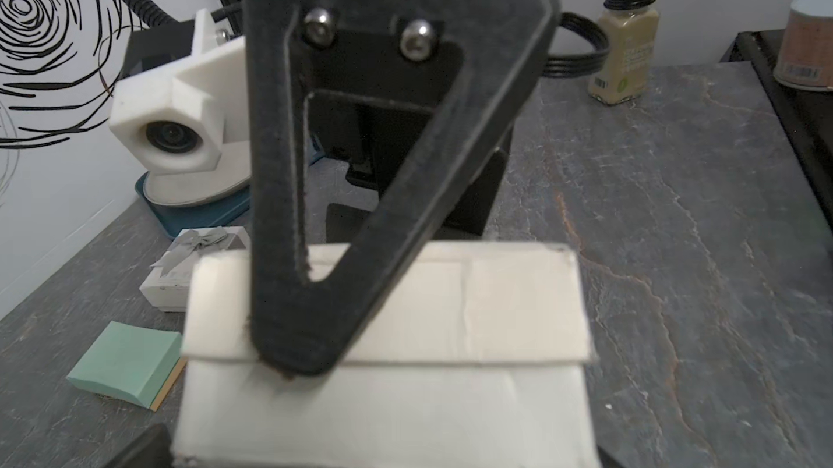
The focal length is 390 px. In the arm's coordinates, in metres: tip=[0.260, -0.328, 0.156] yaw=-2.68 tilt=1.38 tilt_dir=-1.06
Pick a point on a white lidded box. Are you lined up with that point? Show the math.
White lidded box: at (383, 418)
Where the gripper would land if lowered vertically: (364, 436)
Offset right in the image ≈ 0.011 m
Offset up in the image ≈ -0.011 m (measured in the arm's xy plane; from this camera angle, the point appears above the landing spot)
Image right, in the arm's axes = (cos(yaw), sin(yaw)) = (cos(-2.68), sin(-2.68)) = (-0.895, -0.445)
Image up, in the arm's axes = (-sin(yaw), cos(yaw)) = (0.445, -0.895)
Move = offset right · image right + offset up · image up = 0.011 · (-0.895, -0.445) + (-0.011) · (0.445, -0.895) = (-0.015, 0.005) m
Target = tip + move = (0.260, -0.328) + (-0.015, 0.005) = (0.245, -0.323) m
Length of the move = √((-0.015)² + 0.005²) = 0.016 m
Lined up (within 0.02 m)? 0.016 < 0.02, so yes
